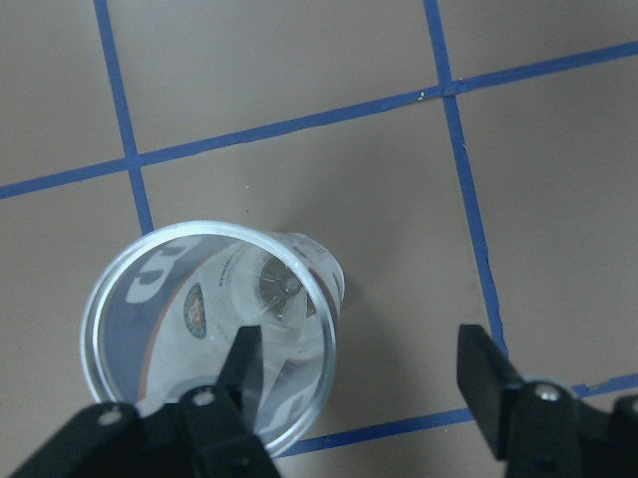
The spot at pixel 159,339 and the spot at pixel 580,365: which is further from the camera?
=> spot at pixel 580,365
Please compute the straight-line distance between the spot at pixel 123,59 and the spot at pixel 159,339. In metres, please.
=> 0.236
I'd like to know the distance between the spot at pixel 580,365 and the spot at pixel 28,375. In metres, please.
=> 0.405
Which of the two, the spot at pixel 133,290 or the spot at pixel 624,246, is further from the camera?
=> spot at pixel 624,246
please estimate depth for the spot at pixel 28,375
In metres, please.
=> 0.349
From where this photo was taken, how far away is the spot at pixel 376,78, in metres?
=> 0.339
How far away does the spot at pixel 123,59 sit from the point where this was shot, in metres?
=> 0.349
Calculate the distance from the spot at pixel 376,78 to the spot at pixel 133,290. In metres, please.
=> 0.229
